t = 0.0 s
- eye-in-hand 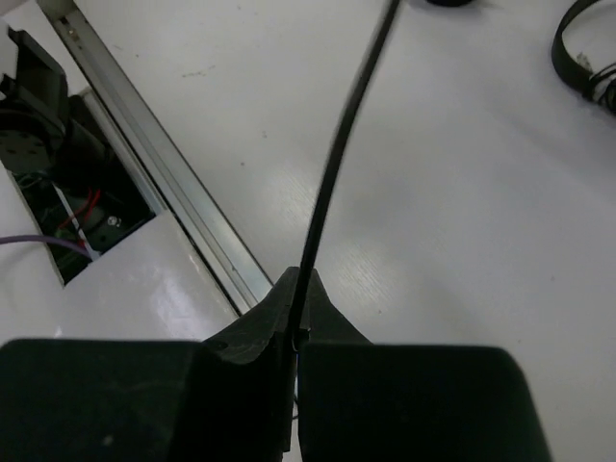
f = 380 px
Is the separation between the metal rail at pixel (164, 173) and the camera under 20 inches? Yes
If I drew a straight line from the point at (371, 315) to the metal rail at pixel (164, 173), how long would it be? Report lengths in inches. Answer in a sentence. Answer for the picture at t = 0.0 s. That's roughly 10.3 inches.
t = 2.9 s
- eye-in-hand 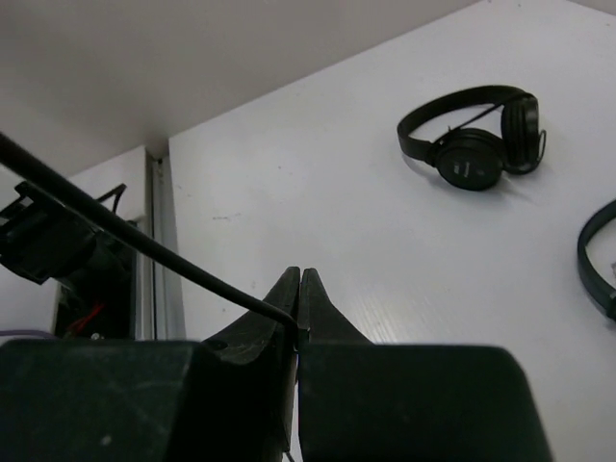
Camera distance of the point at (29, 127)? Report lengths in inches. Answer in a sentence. The depth is 23.2 inches.
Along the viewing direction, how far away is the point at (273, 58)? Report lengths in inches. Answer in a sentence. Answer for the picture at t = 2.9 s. I'd estimate 25.2 inches.
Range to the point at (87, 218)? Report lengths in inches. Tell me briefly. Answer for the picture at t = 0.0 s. Maybe 15.3 inches.
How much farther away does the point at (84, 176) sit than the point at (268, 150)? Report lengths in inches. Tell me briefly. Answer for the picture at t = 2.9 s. About 3.7 inches further away.
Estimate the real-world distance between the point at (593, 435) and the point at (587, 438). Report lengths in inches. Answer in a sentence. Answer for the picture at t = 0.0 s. I'd say 0.2 inches.
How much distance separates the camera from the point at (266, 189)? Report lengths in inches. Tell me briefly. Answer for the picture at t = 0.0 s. Close to 15.0 inches.
